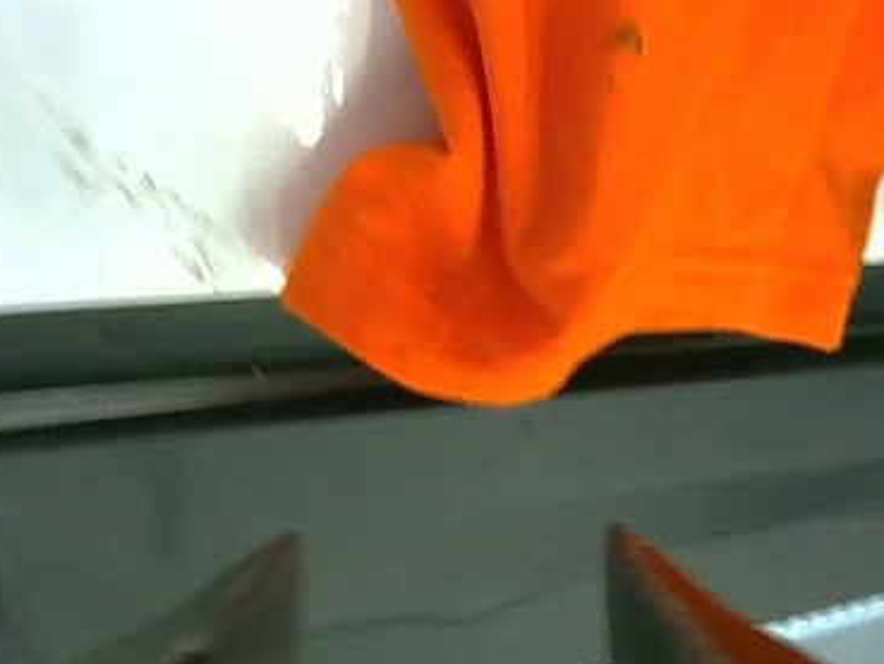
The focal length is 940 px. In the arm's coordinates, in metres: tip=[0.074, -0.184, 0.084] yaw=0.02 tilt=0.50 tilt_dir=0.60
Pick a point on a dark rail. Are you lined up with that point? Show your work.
Dark rail: at (398, 466)
Spot straight below the gripper: (297, 334)
Error right in the picture ≈ 0.021 m
Error up in the picture ≈ -0.042 m
Picture right, in the arm's axes = (cos(yaw), sin(yaw)) = (cos(0.02), sin(0.02)) = (1.000, 0.020)
Picture up, in the arm's axes = (-sin(yaw), cos(yaw)) = (-0.020, 1.000)
Move = error right × picture right + error up × picture up = 0.021 × (1.000, 0.020) + (-0.042) × (-0.020, 1.000) = (0.022, -0.042) m
New position = tip + move = (0.074, -0.184) + (0.022, -0.042) = (0.096, -0.226) m
Length of the move = √(0.022² + (-0.042)²) = 0.047 m
Lined up (within 0.02 m)? 0.047 ≥ 0.02, so no
